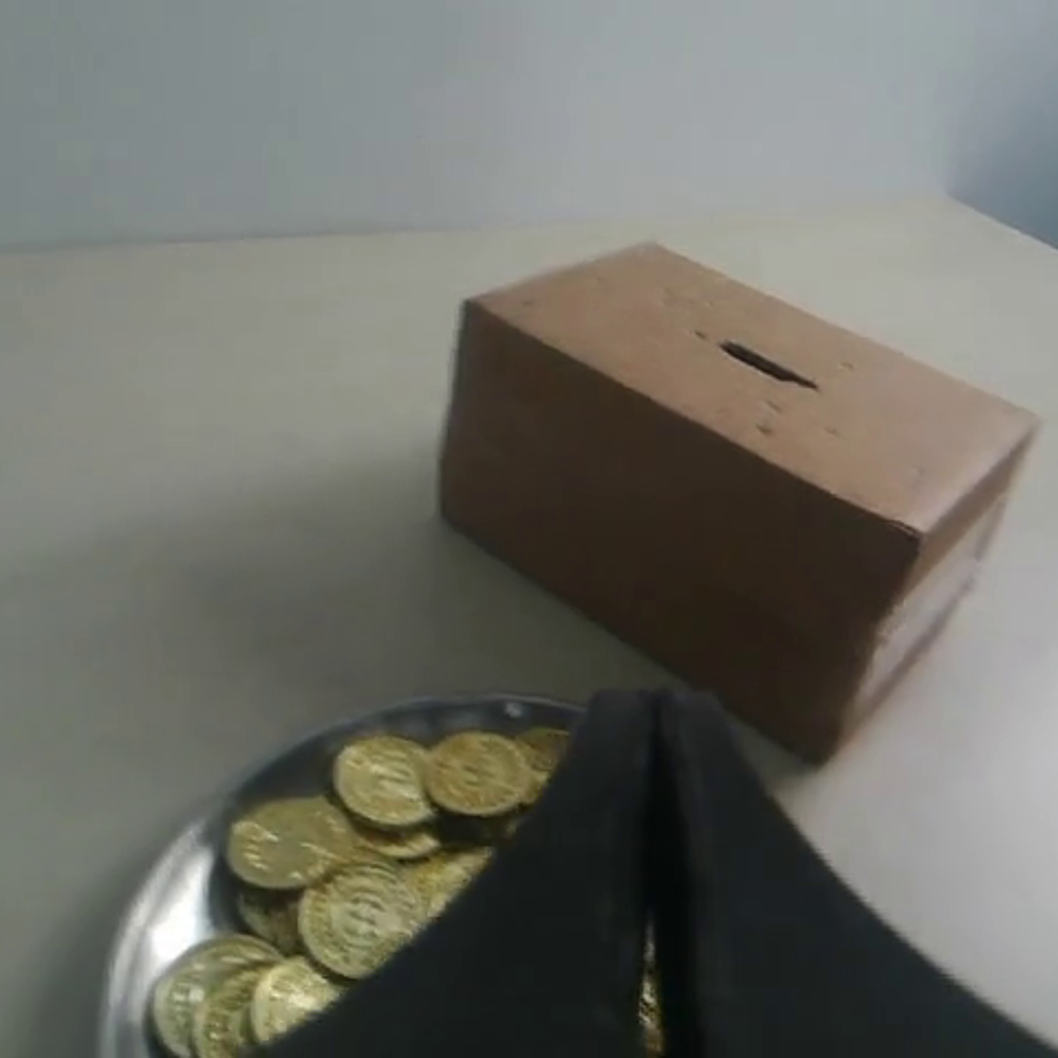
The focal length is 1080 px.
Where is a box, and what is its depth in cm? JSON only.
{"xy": [757, 490], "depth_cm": 37.3}
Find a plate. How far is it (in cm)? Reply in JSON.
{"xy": [179, 909], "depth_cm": 29.3}
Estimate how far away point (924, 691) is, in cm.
45.1
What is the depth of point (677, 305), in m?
0.464
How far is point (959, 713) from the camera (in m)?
0.443
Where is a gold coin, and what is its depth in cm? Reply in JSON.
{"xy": [287, 843], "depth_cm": 31.2}
